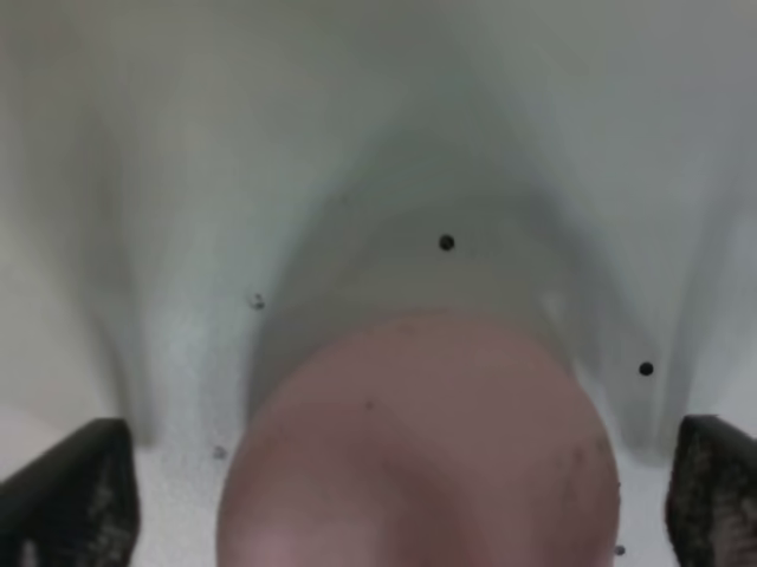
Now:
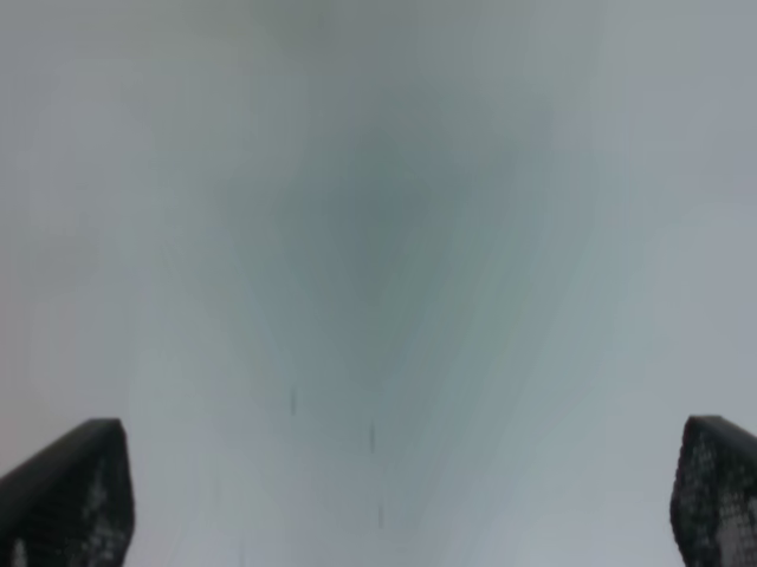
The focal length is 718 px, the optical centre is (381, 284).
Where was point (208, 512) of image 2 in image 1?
[175, 447]
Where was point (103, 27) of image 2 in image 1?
out of view
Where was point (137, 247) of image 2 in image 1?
out of view
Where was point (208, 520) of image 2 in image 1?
[175, 465]
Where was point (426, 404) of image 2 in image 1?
out of view
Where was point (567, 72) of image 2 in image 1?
out of view
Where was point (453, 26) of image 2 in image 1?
out of view
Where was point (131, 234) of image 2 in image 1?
out of view
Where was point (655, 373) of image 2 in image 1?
out of view
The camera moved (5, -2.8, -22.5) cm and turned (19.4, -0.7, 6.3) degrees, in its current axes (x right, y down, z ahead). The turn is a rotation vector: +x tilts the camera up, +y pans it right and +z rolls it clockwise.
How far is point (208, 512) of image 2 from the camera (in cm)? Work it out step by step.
In image 1: (175, 447)
Lens distortion: small
Without the rotation = (175, 447) rotated by (-19.4, 0.7, -6.3) degrees = (190, 761)
Parallax in y = 761 - 512 = 249 px
Pixels from centre = 761 - 284 = 477 px
Depth = (focal length * move down - pixels from centre * move ahead) / parallax = (718 * (-2.8) - 477 * (-22.5)) / 249 = (-2010.4 - (-10732.5)) / 249 = 8722.1 / 249 = 35.0 cm
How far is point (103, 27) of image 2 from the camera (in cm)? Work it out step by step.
In image 1: out of view, so can't triangulate
Depth ≈ 34.9 cm
